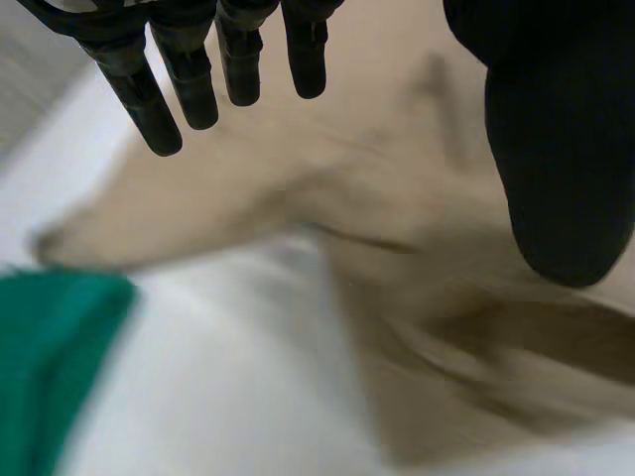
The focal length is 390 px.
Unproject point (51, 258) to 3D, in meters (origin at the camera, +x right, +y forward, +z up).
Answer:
(-0.298, 0.430, -0.019)

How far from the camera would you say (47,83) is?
614mm

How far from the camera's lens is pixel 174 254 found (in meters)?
0.389

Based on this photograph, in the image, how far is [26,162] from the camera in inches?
21.74

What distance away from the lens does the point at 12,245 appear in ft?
1.514

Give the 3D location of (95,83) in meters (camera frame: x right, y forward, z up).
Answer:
(-0.340, 0.589, 0.241)

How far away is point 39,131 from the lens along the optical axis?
58.2 cm

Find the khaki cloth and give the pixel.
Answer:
[397, 219]

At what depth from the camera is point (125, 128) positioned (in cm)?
50.5

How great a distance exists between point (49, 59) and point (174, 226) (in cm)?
43.5

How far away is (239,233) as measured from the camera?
38.0cm

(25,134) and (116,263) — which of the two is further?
(25,134)

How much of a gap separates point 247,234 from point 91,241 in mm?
189

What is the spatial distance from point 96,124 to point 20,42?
20.0 centimetres

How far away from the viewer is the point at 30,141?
0.579m

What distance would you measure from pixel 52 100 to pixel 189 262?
45.9cm

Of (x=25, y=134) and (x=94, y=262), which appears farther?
(x=25, y=134)
